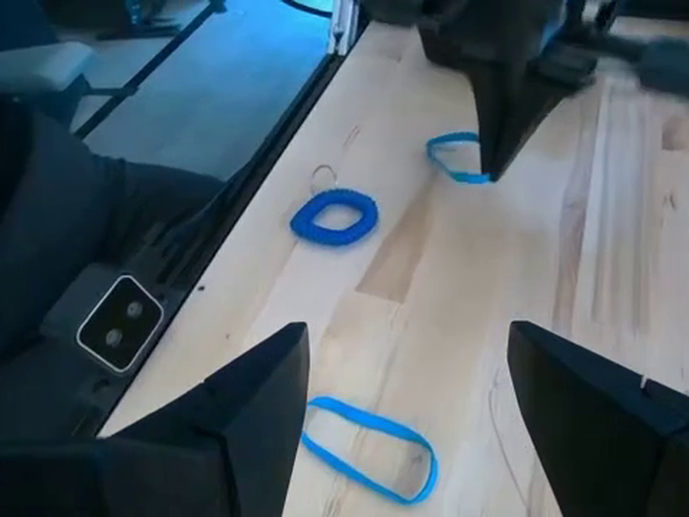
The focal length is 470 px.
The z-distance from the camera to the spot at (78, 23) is 7.7 feet.
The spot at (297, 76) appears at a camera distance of 6.3 feet.
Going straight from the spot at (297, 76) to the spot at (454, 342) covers 6.1 feet.
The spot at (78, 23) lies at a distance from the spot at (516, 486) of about 9.4 feet.
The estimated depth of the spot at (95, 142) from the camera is 6.0 feet.
